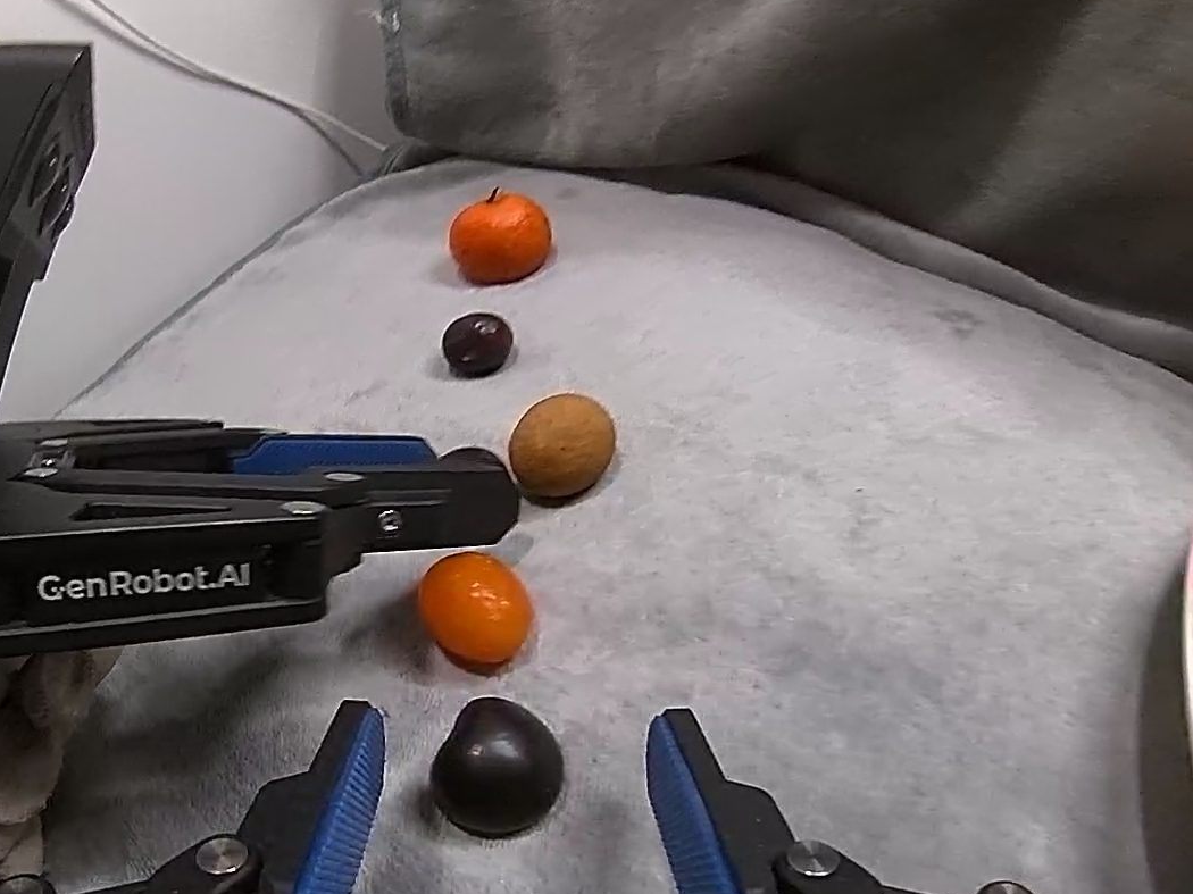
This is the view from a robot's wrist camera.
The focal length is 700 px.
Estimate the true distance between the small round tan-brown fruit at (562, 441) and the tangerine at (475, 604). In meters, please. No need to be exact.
0.05 meters
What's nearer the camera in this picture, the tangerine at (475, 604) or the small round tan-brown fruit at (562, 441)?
The tangerine
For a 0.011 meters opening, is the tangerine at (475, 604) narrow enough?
No
